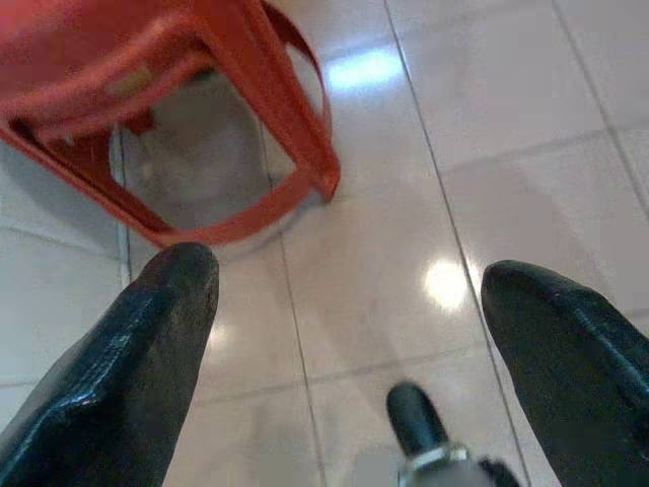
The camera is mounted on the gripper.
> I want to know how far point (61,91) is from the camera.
roughly 317 mm
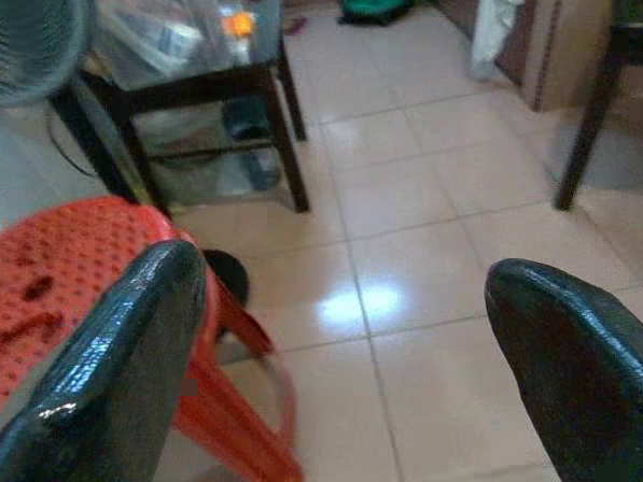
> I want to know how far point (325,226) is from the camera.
roughly 1135 mm
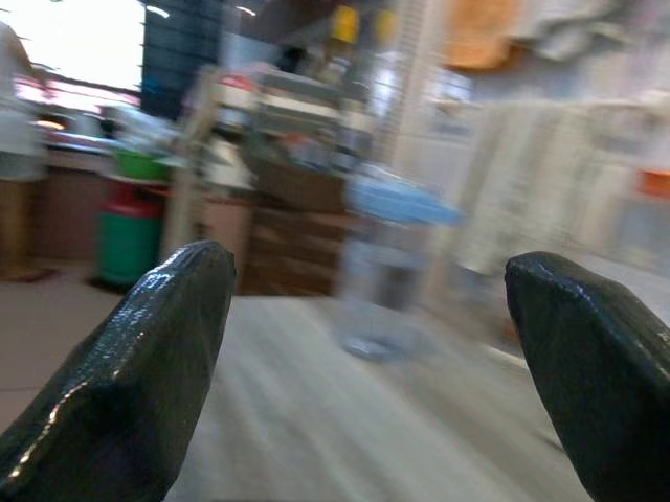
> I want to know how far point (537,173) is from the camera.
roughly 828 mm
